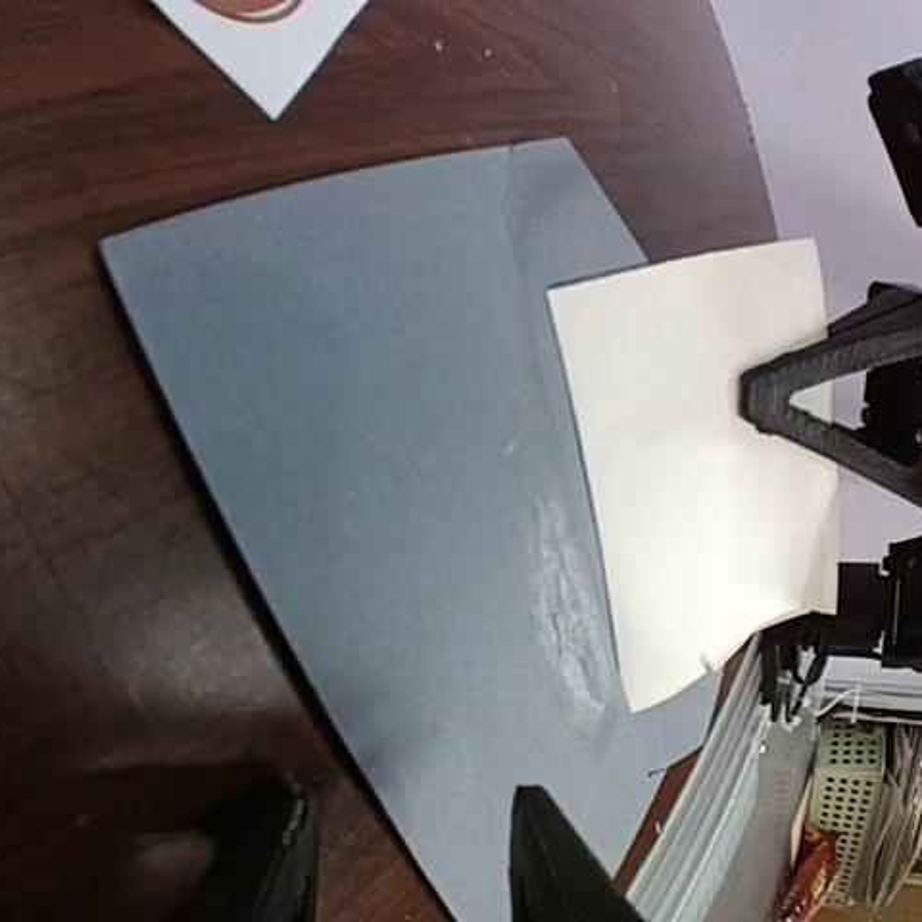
1. Quick sanity check: is the paper at [711, 508] closer than 0.09 metres to the end effector tips? Return a boolean.
false
